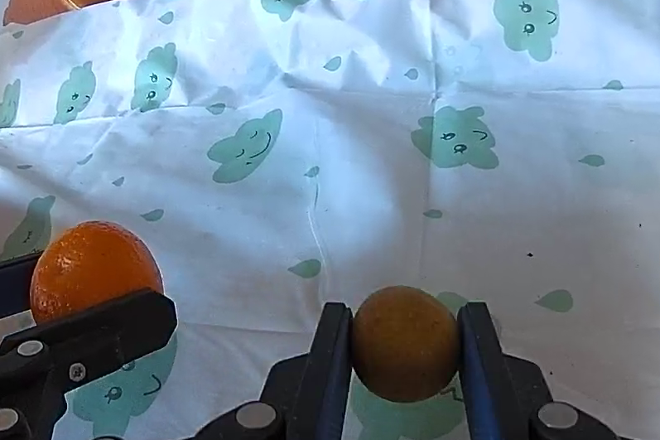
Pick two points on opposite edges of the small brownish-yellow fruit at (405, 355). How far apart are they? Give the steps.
True size ~ 2.7 cm
Edge pixels: (405, 286), (405, 403)
Size in pixels = 403 - 286 = 117 px
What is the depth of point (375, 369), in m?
0.106
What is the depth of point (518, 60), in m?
0.321
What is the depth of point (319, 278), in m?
0.204
